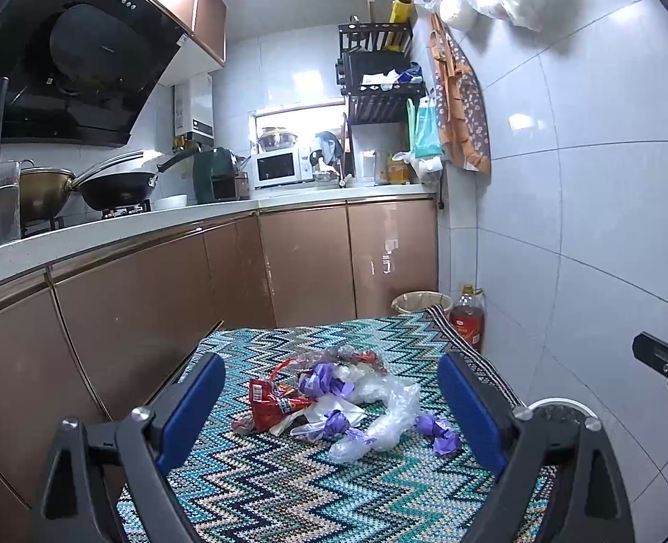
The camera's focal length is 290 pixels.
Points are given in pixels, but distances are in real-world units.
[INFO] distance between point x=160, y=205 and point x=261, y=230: 538 mm
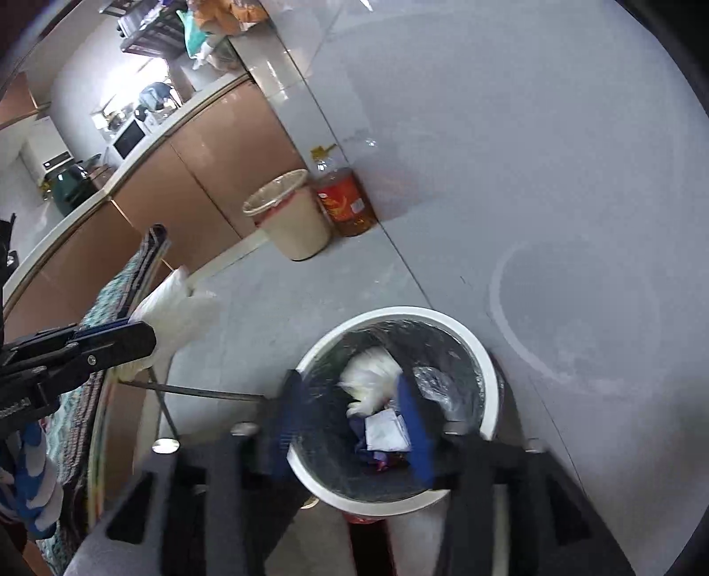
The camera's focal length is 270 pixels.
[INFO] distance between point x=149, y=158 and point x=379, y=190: 1078 mm
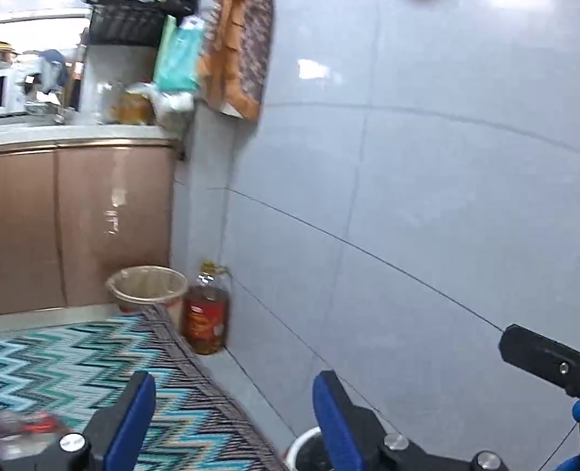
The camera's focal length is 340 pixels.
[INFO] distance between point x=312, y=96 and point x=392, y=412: 755 mm
